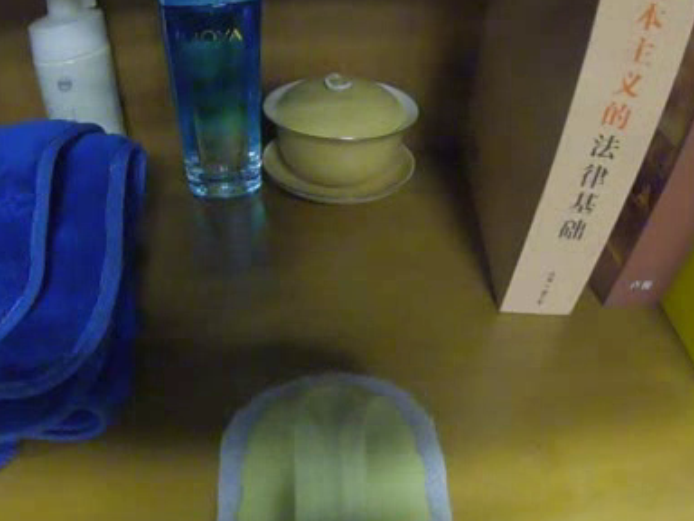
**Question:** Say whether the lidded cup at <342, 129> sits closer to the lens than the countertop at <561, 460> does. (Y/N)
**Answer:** N

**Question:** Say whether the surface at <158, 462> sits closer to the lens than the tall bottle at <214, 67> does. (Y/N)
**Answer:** Y

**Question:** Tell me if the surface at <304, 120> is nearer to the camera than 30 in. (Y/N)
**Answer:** Y

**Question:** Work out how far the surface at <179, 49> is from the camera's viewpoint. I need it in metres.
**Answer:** 0.283 m

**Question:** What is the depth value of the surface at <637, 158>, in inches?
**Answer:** 8.8 in

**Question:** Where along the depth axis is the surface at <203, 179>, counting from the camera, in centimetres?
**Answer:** 35.0 cm

